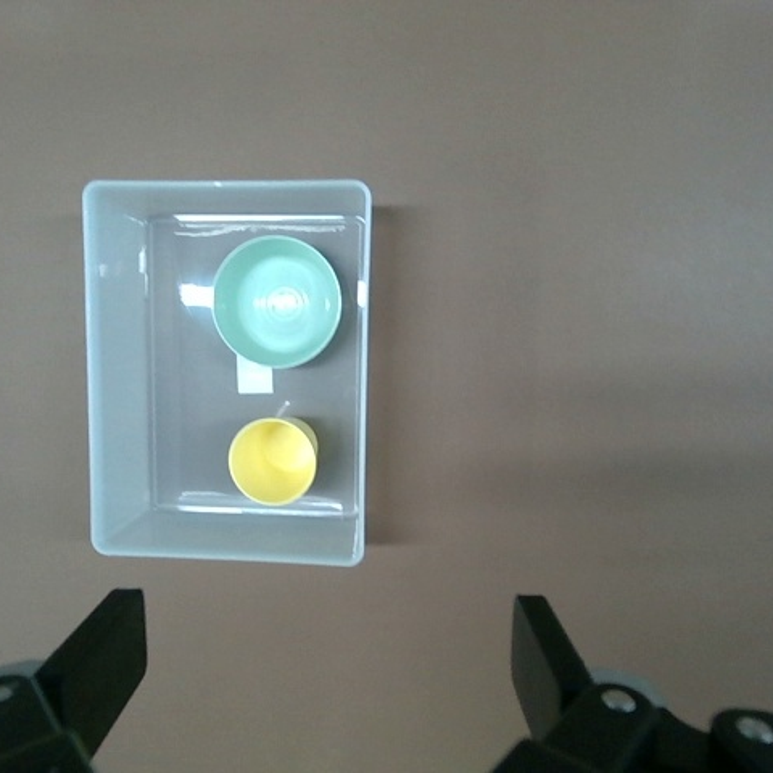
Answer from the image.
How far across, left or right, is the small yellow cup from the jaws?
left by 8.1cm
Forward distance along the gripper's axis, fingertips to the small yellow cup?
42.1cm
